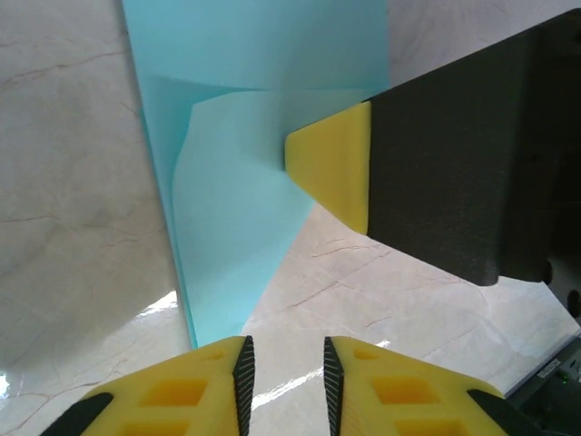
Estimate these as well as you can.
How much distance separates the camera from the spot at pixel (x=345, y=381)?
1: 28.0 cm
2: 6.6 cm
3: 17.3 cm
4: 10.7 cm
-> 2: 6.6 cm
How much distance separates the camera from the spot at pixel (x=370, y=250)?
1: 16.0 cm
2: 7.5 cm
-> 1: 16.0 cm
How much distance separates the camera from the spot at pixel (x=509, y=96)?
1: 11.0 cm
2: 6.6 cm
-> 2: 6.6 cm
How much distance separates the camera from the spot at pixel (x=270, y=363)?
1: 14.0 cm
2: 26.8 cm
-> 1: 14.0 cm
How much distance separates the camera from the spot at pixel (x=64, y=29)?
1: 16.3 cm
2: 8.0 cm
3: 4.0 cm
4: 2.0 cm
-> 2: 8.0 cm
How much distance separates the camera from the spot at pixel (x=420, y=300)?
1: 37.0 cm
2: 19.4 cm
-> 2: 19.4 cm
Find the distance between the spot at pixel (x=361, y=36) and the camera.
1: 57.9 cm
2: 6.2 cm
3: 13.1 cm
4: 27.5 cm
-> 3: 13.1 cm
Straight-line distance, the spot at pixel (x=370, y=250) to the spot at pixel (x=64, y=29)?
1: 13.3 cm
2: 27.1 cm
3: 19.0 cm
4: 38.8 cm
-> 1: 13.3 cm
